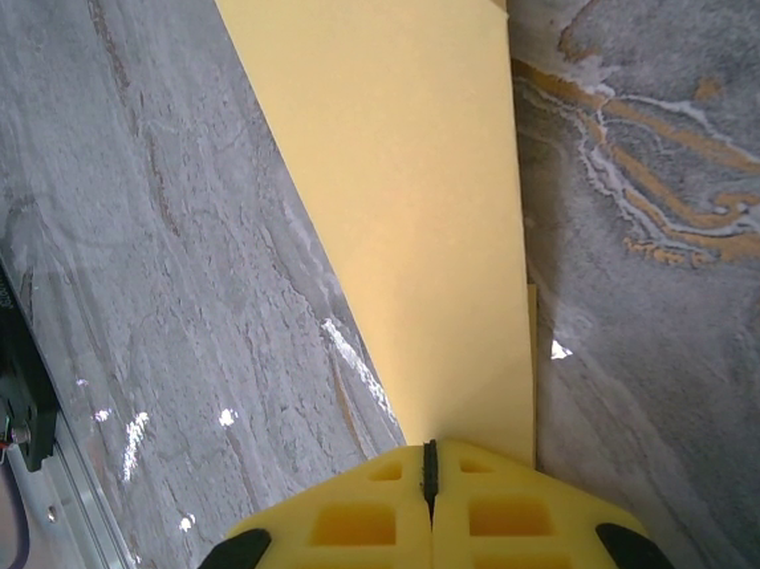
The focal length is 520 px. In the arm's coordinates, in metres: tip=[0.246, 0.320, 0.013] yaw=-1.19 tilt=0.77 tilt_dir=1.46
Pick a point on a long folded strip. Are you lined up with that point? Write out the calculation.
Long folded strip: pixel (399, 194)
Spot straight below the gripper: (444, 462)
Offset right in the image ≈ -0.003 m
Offset up in the image ≈ 0.050 m
Image right, in the arm's axes = (cos(yaw), sin(yaw)) = (cos(-1.19), sin(-1.19)) = (0.372, -0.928)
Image up, in the arm's axes = (-sin(yaw), cos(yaw)) = (0.928, 0.372)
Move = offset right · image right + offset up · image up = -0.003 · (0.372, -0.928) + 0.050 · (0.928, 0.372) = (0.045, 0.021) m
New position = tip + move = (0.246, 0.320) + (0.045, 0.021) = (0.291, 0.341) m
Length of the move = √(0.045² + 0.021²) = 0.050 m
Lined up (within 0.02 m)? 0.050 ≥ 0.02, so no
